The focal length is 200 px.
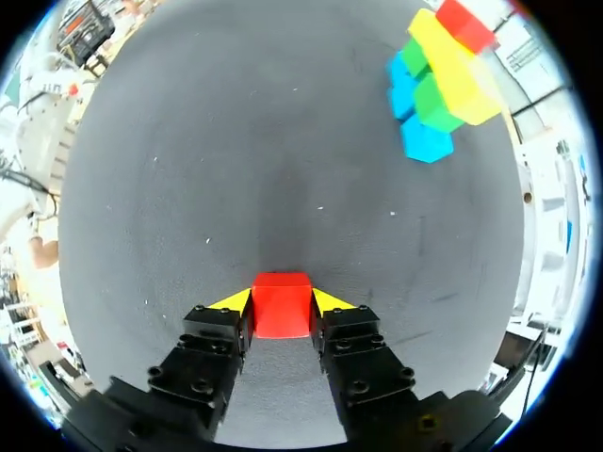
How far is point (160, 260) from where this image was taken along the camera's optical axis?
0.120 metres

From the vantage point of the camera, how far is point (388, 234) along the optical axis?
0.127 meters

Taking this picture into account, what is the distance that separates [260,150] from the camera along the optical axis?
0.127 m

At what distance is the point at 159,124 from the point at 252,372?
211 mm

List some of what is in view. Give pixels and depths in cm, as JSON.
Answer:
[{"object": "dark table", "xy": [236, 169], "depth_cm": 12.5}, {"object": "red cube", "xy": [281, 318], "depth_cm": 9.0}]

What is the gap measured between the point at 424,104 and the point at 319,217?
0.111m

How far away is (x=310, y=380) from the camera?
0.119 meters

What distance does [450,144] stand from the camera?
105 mm

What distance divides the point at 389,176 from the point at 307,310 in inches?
4.19

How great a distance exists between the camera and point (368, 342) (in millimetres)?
62

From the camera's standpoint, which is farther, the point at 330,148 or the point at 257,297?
the point at 330,148

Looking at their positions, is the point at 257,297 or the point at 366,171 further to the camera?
the point at 366,171

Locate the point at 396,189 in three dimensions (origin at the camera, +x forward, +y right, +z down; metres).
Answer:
(0.129, 0.077, -0.022)

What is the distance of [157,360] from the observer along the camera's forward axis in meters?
0.114

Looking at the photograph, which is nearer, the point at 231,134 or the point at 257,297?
the point at 257,297

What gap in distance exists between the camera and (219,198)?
0.124 metres

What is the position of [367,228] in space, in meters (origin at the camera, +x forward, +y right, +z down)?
(0.127, 0.053, 0.006)
